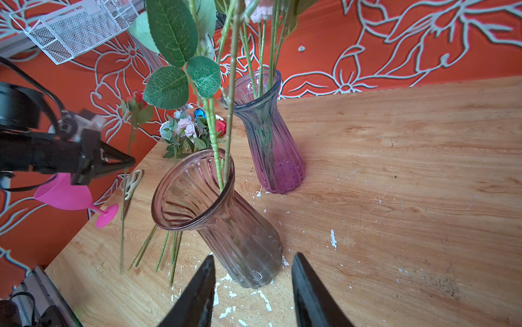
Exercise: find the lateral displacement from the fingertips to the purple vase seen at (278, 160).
My estimate is 41 millimetres right.

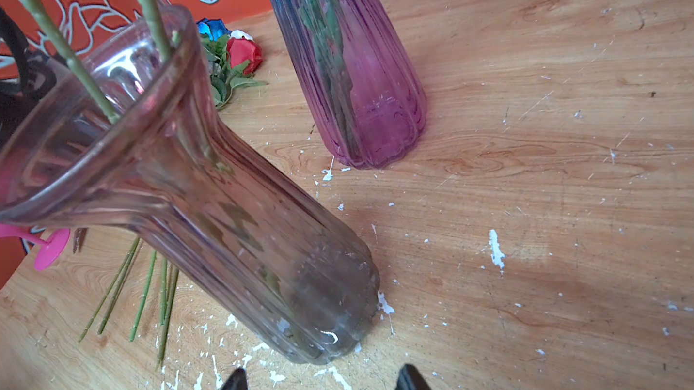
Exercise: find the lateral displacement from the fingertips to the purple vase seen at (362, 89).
My estimate is 28 millimetres right.

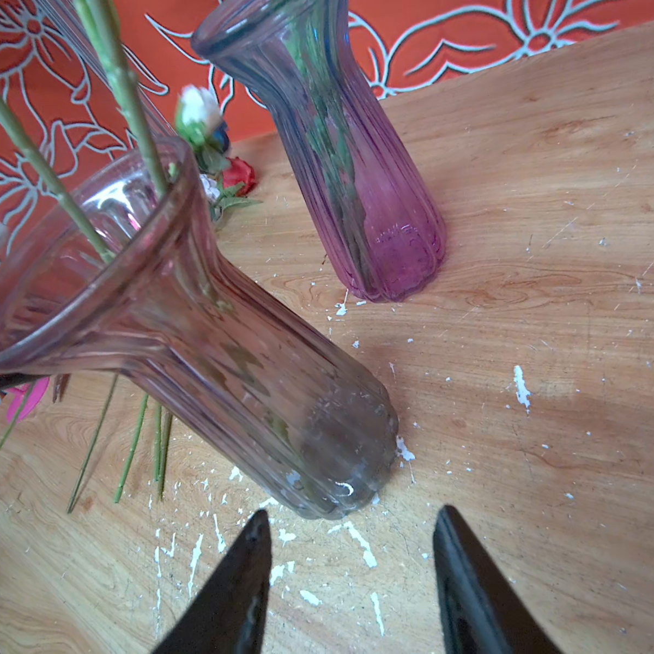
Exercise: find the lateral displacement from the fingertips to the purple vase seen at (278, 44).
My estimate is 41 millimetres left.

